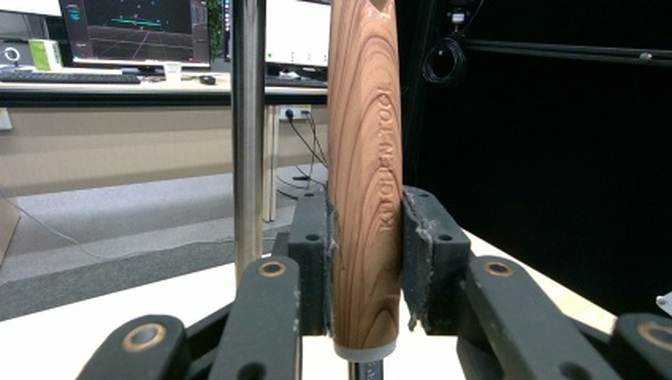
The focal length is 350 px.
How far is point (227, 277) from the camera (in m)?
0.54
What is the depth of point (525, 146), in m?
1.22
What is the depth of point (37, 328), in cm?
40.7
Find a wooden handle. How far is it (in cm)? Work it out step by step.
Pixel: (365, 108)
Endpoints: (328, 180), (401, 180)
Size in pixels = 401 − 328 = 73 px
True size ≈ 2.0 cm
Distance = focal length × true size / size in pixels = 350 × 2.0 / 73 = 9.6 cm
